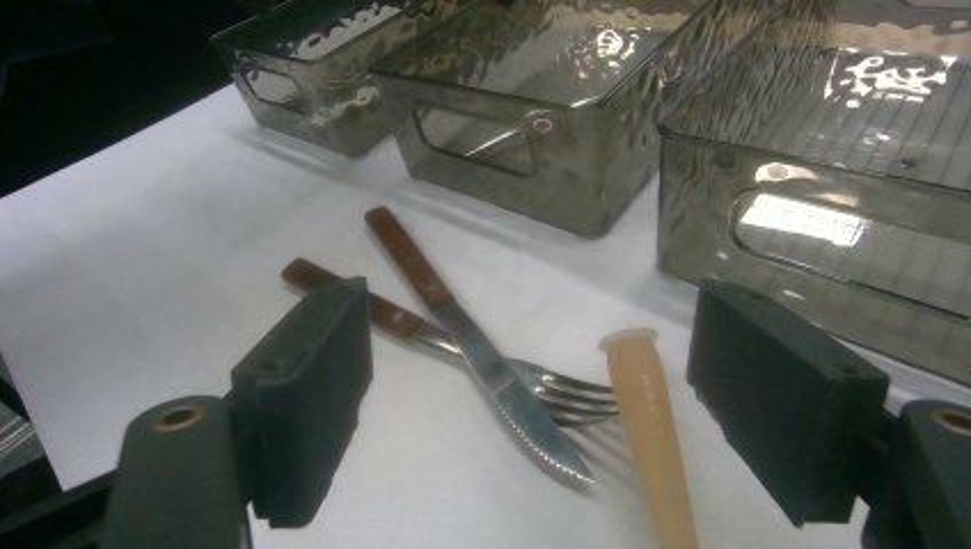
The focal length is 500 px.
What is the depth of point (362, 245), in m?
0.298
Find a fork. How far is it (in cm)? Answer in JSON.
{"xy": [578, 401], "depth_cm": 19.8}
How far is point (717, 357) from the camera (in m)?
0.092
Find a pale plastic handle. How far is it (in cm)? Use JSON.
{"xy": [635, 369], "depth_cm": 16.6}
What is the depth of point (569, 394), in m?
0.201
